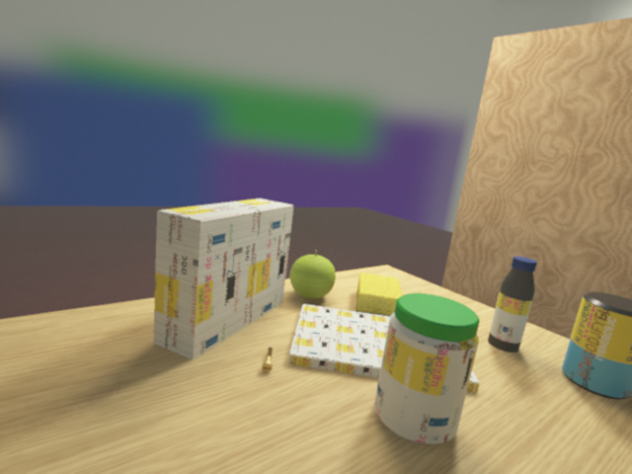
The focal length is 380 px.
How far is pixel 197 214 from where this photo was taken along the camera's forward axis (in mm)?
410

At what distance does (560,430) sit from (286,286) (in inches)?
16.97

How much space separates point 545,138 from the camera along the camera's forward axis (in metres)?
0.865

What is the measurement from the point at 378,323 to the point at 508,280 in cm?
18.9

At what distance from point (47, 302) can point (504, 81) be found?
2178 mm

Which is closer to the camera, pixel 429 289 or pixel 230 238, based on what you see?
pixel 230 238

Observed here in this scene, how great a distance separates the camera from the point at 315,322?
52.1 cm

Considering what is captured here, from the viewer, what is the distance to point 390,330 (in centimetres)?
34.5

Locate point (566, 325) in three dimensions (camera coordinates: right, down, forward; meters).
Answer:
(0.564, 0.199, 0.850)

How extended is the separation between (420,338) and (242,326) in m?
0.262

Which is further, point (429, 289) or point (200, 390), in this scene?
point (429, 289)

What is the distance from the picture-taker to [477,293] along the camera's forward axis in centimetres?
101.0

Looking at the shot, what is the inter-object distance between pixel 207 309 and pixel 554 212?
31.69 inches

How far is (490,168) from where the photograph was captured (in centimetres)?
96.8

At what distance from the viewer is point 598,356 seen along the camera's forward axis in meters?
0.444

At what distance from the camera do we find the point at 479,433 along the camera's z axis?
36.1 centimetres

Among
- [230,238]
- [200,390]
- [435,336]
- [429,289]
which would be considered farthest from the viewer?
[429,289]

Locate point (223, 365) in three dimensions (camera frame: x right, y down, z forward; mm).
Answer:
(-102, 142, 416)

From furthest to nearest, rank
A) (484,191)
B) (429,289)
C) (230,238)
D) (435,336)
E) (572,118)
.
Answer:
(484,191), (572,118), (429,289), (230,238), (435,336)

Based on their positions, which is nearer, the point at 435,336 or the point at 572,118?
the point at 435,336

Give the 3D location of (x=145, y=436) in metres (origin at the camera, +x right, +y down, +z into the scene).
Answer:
(-0.139, 0.163, 0.307)

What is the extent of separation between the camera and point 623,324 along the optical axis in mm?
427

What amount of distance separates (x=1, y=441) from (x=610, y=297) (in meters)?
0.637
